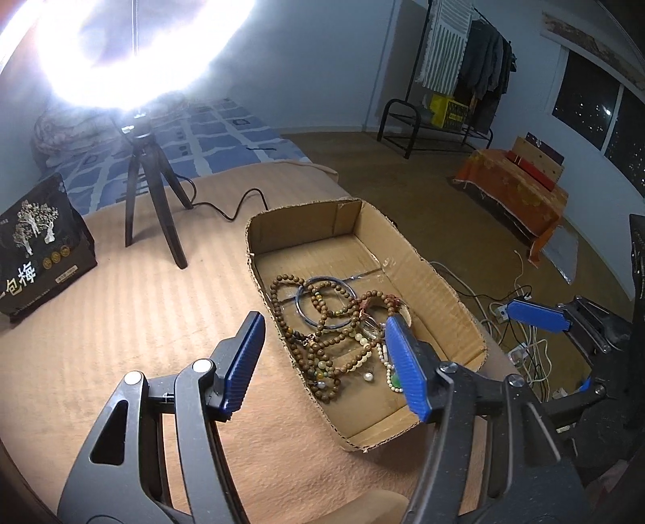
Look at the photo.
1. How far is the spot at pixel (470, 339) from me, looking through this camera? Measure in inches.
8.6 inches
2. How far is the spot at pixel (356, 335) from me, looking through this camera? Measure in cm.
25.2 centimetres
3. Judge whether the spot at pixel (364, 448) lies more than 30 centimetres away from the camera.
no
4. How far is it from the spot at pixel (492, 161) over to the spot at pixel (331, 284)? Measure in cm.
144.1 centimetres
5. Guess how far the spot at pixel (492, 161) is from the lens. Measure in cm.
114.5 centimetres
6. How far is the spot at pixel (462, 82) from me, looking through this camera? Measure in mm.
1515 millimetres
